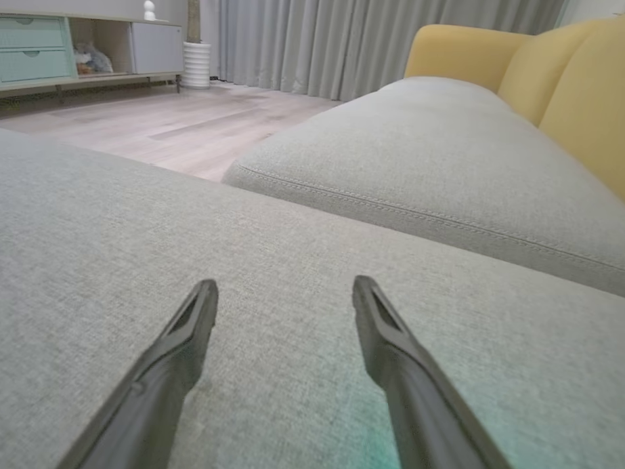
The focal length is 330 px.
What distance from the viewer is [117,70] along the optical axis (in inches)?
92.73

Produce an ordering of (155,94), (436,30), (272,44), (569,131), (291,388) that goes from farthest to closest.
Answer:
1. (272,44)
2. (155,94)
3. (436,30)
4. (569,131)
5. (291,388)

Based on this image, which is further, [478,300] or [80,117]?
[80,117]

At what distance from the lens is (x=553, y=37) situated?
1.40m

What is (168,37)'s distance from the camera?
2526mm

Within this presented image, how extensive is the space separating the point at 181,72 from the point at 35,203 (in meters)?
3.05

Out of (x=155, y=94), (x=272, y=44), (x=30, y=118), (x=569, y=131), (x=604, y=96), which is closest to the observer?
(x=604, y=96)

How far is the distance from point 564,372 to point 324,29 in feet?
12.28

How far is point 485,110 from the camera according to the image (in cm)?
96.8

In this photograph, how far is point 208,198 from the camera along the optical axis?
0.23 meters

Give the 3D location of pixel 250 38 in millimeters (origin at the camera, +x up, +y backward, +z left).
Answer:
(2003, -3531, 646)

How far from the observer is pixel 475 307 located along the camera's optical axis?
15.9 cm

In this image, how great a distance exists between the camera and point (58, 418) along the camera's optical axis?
0.256 feet

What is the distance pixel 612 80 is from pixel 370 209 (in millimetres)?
765

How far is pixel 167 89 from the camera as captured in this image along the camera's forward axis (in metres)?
2.92

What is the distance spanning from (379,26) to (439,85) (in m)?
2.06

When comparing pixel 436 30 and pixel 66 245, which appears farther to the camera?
pixel 436 30

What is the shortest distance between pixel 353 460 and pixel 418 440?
0.03m

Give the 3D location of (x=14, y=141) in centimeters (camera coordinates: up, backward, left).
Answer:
(8.8, -28.9, 27.8)

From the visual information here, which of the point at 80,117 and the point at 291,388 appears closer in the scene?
the point at 291,388

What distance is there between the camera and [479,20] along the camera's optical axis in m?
2.95

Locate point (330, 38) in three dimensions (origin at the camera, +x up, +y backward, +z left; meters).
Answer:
(1.847, -3.320, -0.157)

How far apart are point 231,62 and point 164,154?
268.1 cm
